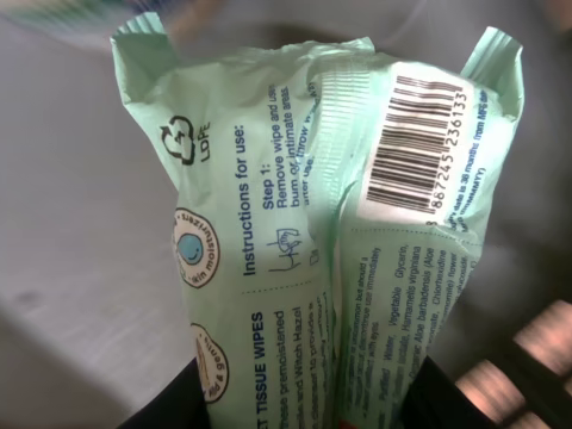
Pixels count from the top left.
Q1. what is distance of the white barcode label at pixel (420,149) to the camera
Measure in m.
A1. around 0.063 m

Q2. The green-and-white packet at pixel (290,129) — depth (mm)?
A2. around 61 mm

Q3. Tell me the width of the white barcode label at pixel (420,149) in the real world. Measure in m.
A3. around 0.014 m

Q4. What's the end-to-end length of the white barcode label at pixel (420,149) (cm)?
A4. around 2.6 cm

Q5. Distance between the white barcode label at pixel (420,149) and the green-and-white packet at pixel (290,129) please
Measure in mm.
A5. around 21 mm

